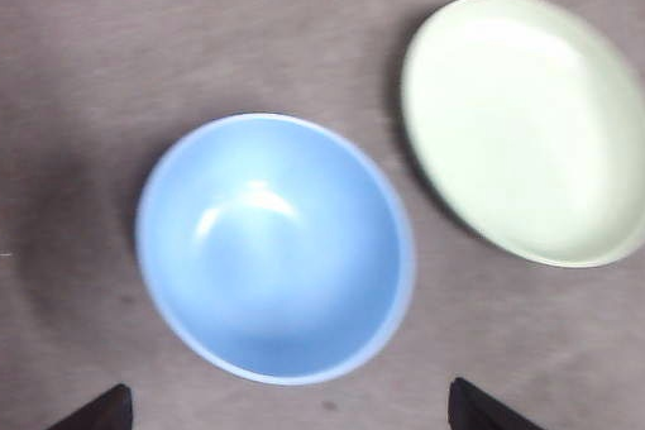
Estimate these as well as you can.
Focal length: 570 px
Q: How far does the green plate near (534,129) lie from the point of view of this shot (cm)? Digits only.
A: 40.9
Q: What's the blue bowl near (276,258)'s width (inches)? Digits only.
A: 5.5
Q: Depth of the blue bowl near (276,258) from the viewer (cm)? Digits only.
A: 32.8
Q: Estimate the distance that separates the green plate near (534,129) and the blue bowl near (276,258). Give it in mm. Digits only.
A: 218
